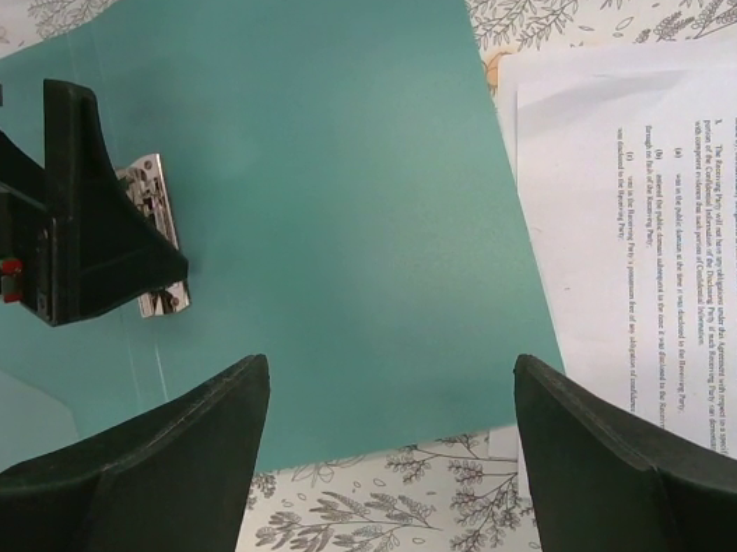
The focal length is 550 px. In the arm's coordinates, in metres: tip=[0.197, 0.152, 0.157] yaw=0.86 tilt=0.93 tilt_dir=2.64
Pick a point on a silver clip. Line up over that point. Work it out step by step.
Silver clip: pixel (144, 176)
Spot straight below the gripper: (469, 342)
Offset right in the picture: about -0.200 m
Offset up in the picture: about 0.101 m
Picture right, in the arm's axes = (cos(yaw), sin(yaw)) = (cos(0.86), sin(0.86)) = (0.652, 0.758)
Picture up, in the arm's axes = (-sin(yaw), cos(yaw)) = (-0.758, 0.652)
Move = offset right * picture right + offset up * picture up = -0.200 * (0.652, 0.758) + 0.101 * (-0.758, 0.652) = (-0.207, -0.086) m
New position = tip + move = (0.197, 0.152) + (-0.207, -0.086) = (-0.010, 0.066) m
Length of the move = sqrt((-0.207)^2 + (-0.086)^2) = 0.224 m
Lined up already (within 0.02 m)? 0.224 >= 0.02, so no
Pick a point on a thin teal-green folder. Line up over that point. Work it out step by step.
Thin teal-green folder: pixel (308, 95)
Spot straight below the gripper: (469, 342)
Offset right in the picture: about -0.092 m
Offset up in the picture: about 0.142 m
Picture right, in the arm's axes = (cos(yaw), sin(yaw)) = (cos(0.86), sin(0.86)) = (0.652, 0.758)
Picture up, in the arm's axes = (-sin(yaw), cos(yaw)) = (-0.758, 0.652)
Move = offset right * picture right + offset up * picture up = -0.092 * (0.652, 0.758) + 0.142 * (-0.758, 0.652) = (-0.168, 0.023) m
New position = tip + move = (0.197, 0.152) + (-0.168, 0.023) = (0.029, 0.175) m
Length of the move = sqrt((-0.168)^2 + 0.023^2) = 0.170 m
Lined up already (within 0.02 m)? 0.170 >= 0.02, so no
